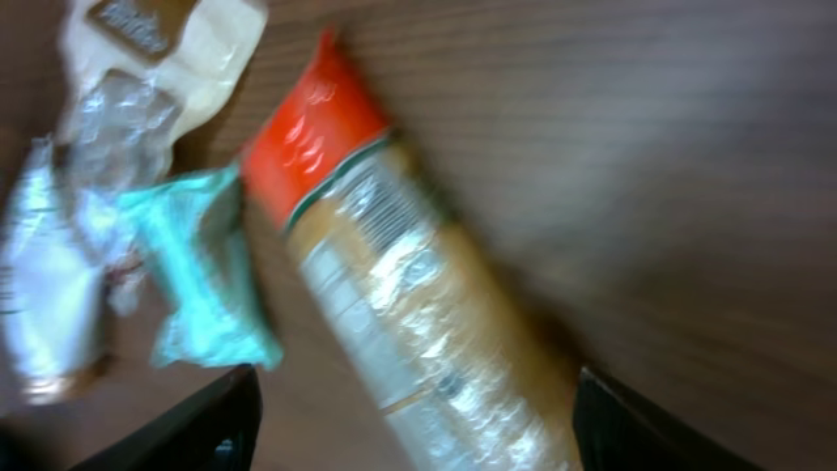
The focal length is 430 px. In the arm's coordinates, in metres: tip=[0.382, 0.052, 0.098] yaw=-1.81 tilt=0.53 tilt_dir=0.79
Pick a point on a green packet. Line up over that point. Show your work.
Green packet: pixel (181, 213)
Where the gripper would land: (525, 276)
Error right in the image ≈ -0.198 m
Error up in the image ≈ 0.021 m
Image right, in the arm's axes = (cos(yaw), sin(yaw)) = (cos(-1.81), sin(-1.81)) = (-0.237, -0.972)
Image up, in the arm's axes = (-sin(yaw), cos(yaw)) = (0.972, -0.237)
Move = error right × image right + error up × image up = -0.198 × (-0.237, -0.972) + 0.021 × (0.972, -0.237) = (0.067, 0.187) m
New position = tip + move = (0.382, 0.052) + (0.067, 0.187) = (0.449, 0.239) m
Distance to move = √(0.067² + 0.187²) = 0.199 m
Lined up already (within 0.02 m)? 0.199 ≥ 0.02, so no
